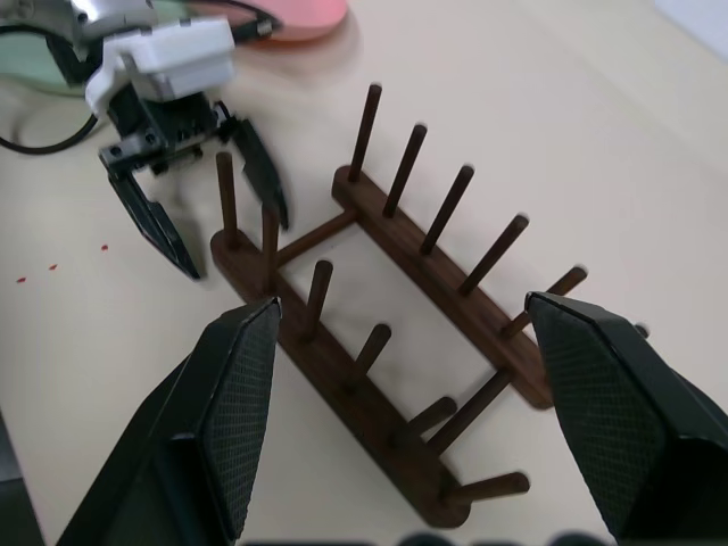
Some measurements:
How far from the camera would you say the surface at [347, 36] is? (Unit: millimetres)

414 millimetres

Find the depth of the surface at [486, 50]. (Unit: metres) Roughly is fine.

0.45 metres

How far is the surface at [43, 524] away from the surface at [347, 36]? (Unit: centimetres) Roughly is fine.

42 centimetres

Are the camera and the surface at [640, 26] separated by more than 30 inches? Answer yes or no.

No

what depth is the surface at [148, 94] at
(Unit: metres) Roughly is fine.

0.22 metres

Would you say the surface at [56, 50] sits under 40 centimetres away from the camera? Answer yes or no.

Yes

